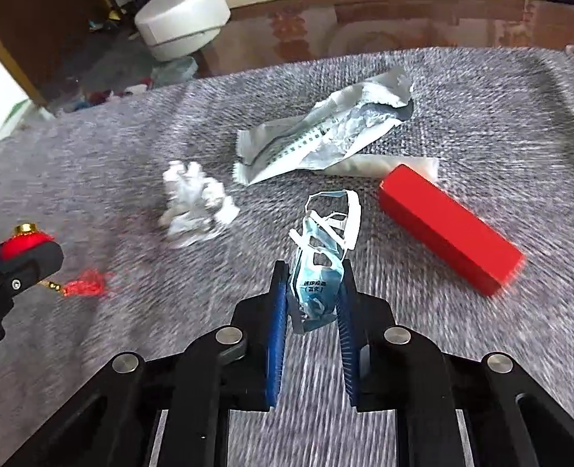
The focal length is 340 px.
Question: From the spot at (352, 133), how far is the red box located at (452, 235)?
Answer: Around 3.2 in.

Question: Find a crumpled white tissue and give the pixel.
Answer: (197, 205)

Question: Give the depth of the spot at (252, 289) relative to the camera.
Answer: Around 7.0 in.

Question: Distance of the torn white-and-grey wrapper located at (326, 133) relative to the spot at (122, 61)?
Answer: Around 62.0 in.

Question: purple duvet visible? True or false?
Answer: False.

